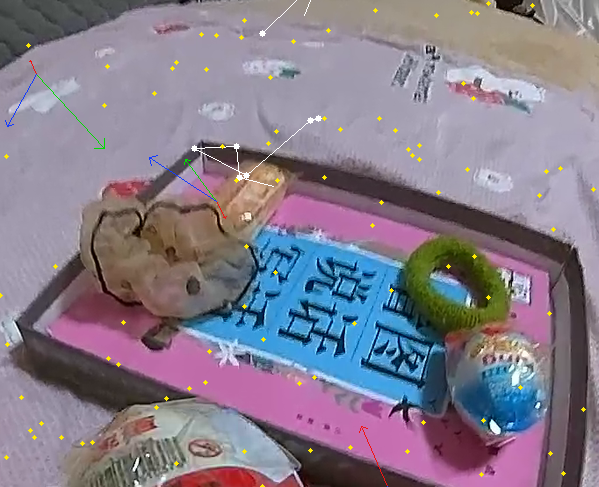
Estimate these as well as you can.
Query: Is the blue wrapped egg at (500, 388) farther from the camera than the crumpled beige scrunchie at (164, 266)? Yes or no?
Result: No.
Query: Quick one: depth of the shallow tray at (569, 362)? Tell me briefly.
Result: Estimated at 11.6 inches.
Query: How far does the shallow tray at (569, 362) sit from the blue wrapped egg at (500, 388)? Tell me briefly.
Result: About 3.8 inches apart.
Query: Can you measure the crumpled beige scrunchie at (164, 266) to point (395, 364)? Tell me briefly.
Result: Just about 5.5 inches.
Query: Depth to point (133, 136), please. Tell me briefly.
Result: About 19.2 inches.
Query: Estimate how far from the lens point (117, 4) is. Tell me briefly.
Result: About 38.6 inches.
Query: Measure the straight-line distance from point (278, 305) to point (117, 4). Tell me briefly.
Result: It's about 35.7 inches.
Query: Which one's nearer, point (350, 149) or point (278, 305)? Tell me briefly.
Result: Point (278, 305) is closer.
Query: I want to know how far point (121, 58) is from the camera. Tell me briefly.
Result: Around 26.1 inches.
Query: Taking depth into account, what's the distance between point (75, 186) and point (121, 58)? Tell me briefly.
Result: Best guess: 12.5 inches.
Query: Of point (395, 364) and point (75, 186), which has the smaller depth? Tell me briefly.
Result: Point (395, 364).
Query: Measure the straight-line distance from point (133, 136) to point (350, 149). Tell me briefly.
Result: Looks like 7.8 inches.
